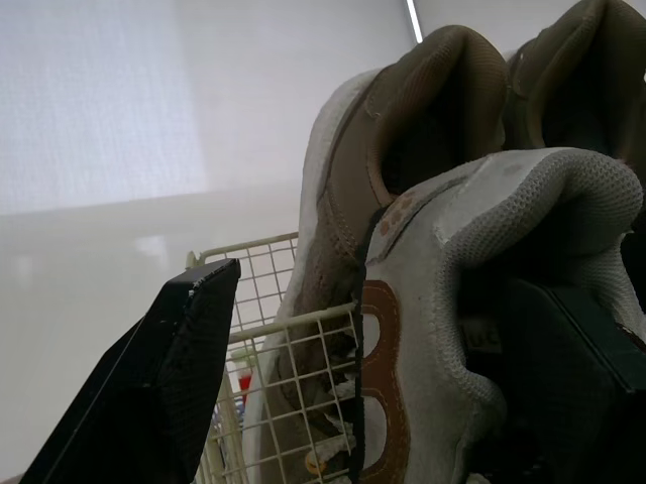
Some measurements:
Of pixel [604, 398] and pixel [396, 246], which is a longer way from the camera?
Pixel [396, 246].

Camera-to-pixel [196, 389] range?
0.073 metres.

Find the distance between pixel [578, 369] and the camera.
0.066 metres.

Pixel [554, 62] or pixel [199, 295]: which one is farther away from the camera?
Pixel [554, 62].

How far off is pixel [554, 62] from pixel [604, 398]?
0.154 metres.

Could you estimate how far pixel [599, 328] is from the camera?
0.068 metres.

